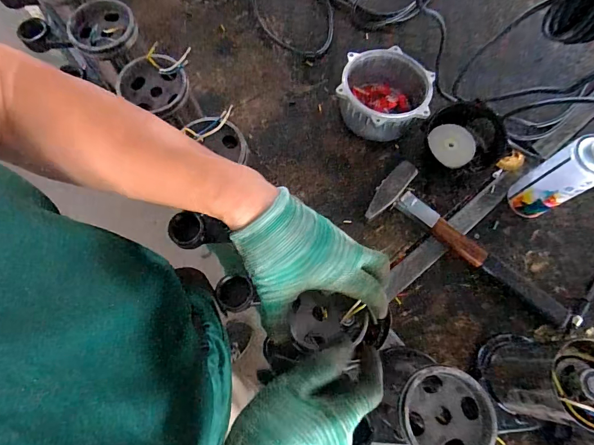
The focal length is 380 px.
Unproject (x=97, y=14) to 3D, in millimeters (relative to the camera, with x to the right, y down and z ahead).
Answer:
(-281, -292, 532)

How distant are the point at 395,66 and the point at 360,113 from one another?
132mm

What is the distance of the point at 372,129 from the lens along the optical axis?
64.2 cm

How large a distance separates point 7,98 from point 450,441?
0.496 metres

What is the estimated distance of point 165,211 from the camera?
591 millimetres

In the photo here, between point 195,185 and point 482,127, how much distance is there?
0.518m

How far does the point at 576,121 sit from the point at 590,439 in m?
0.524

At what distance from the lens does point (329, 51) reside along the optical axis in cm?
74.4

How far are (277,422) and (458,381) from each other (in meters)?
0.207

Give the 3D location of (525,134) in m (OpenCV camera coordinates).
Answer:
(0.415, -0.160, 0.686)

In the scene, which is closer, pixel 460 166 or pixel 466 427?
pixel 466 427

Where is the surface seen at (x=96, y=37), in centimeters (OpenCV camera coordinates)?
(-26.8, -24.7, 50.5)

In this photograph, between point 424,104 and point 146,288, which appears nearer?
point 146,288

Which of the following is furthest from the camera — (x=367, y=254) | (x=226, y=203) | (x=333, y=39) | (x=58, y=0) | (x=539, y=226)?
(x=333, y=39)

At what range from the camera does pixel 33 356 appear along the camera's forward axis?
19.6cm

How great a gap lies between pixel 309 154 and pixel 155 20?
1.331 ft

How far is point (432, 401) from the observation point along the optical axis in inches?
15.11

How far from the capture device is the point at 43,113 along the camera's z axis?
306 millimetres

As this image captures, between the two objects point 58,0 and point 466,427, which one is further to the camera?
point 58,0

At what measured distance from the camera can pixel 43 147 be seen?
315 mm

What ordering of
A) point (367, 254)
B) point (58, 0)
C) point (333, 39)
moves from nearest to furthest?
point (367, 254) < point (58, 0) < point (333, 39)

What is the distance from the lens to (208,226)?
602 millimetres

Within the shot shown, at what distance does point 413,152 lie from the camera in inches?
26.11
